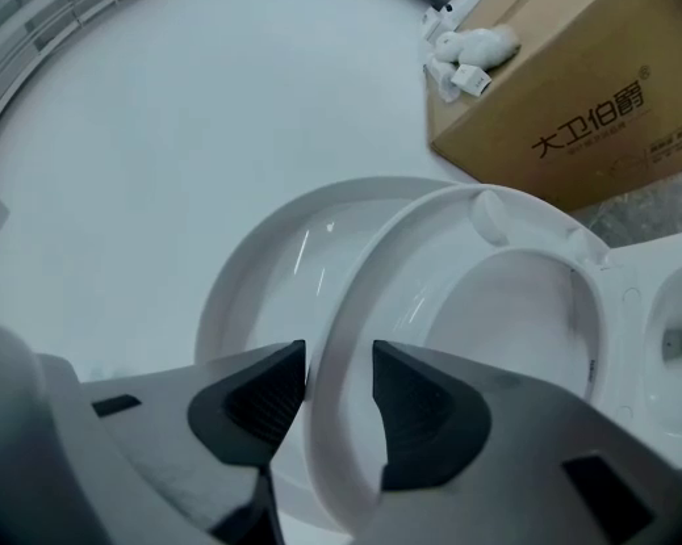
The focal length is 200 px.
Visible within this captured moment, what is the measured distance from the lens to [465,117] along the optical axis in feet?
1.200

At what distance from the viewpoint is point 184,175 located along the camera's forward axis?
0.327m

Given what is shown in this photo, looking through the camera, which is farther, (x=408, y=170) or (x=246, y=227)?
(x=408, y=170)

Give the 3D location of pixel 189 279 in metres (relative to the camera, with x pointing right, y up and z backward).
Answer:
(-0.284, -0.019, -0.323)

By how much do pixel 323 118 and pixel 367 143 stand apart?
0.443 feet

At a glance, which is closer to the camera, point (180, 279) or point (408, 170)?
point (180, 279)

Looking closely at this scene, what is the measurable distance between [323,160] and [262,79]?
13.43 inches

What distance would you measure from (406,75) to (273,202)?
0.768m

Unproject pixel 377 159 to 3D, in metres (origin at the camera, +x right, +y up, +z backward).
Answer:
(0.097, 0.293, -0.462)

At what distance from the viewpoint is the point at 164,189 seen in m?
0.313

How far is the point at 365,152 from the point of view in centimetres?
45.4

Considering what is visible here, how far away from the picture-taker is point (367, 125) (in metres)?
0.465

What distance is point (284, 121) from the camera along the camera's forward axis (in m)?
0.400

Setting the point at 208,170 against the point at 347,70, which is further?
the point at 347,70

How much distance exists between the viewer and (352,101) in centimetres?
46.0

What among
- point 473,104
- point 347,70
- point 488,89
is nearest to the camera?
point 488,89

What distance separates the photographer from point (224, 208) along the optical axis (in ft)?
1.153

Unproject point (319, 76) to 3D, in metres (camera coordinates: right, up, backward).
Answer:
(-0.065, 0.599, -0.440)

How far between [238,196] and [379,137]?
1.323 ft

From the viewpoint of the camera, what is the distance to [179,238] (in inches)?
12.63

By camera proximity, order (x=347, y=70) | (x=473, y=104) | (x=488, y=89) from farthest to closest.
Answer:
(x=347, y=70), (x=473, y=104), (x=488, y=89)

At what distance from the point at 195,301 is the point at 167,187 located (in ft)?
0.823

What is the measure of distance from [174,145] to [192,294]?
1.149 ft
